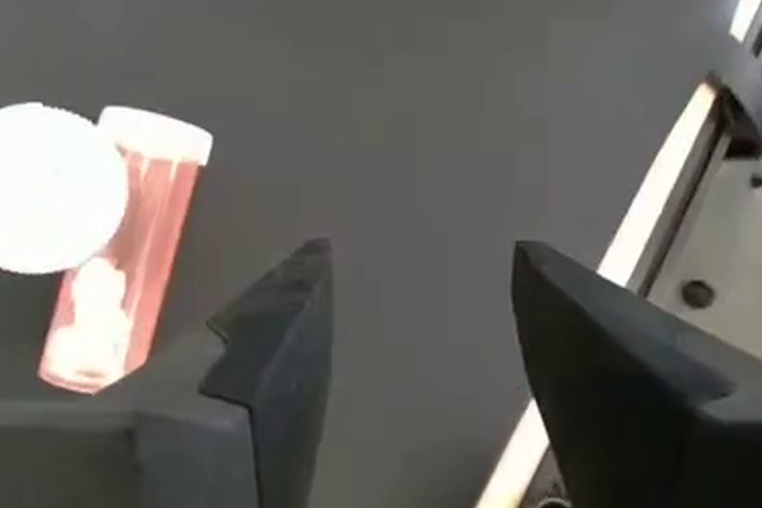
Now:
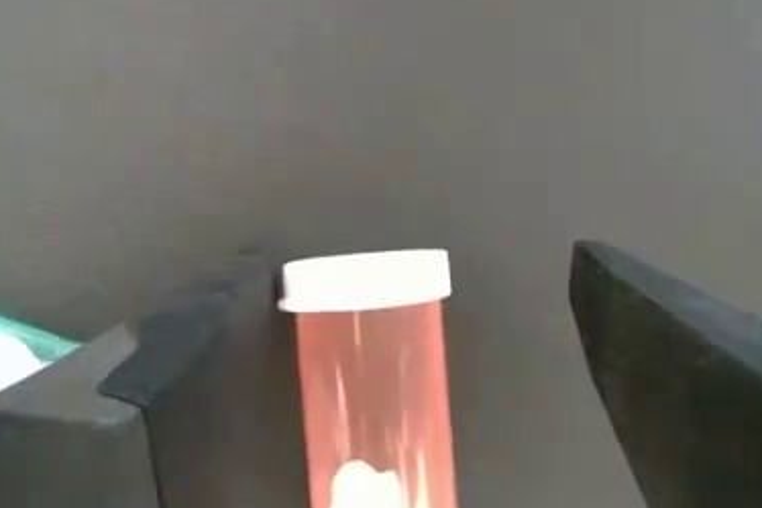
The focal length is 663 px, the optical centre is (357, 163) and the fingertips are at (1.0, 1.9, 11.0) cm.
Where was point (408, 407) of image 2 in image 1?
[154, 228]
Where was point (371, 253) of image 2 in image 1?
[164, 118]
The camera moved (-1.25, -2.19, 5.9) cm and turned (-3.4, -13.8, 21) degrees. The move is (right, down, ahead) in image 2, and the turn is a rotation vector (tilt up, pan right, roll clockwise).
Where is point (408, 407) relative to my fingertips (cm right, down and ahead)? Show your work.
Same point in image 1: (154, 228)
Lens distortion: small
Without the rotation = (154, 228) rotated by (3.4, 13.8, -21) degrees = (345, 224)
Shift in y = 224 − 407 = -183 px
Pixels from centre = 224 − 163 = 61 px
Depth = (focal length × move down − pixels from centre × move ahead) / shift = (663 × (-2.19) − 61 × 5.9) / (-183) = (-1451.97 − 359.9) / (-183) = -1811.87 / (-183) = 9.9 cm
Right of the camera = (x − centre x) × depth / focal length = (408 − 357) × 9.9 / 663 = 0.8 cm
Down from the camera = (y − centre y) × depth / focal length = (407 − 163) × 9.9 / 663 = 3.6 cm
Offset = (right, down, depth) − fingertips = (0.8, 3.6, 9.9) − (1.0, 1.9, 11.0) = (-0.2, 1.7, -1.1) cm
If I closed now, would that point be between the fingertips? maybe
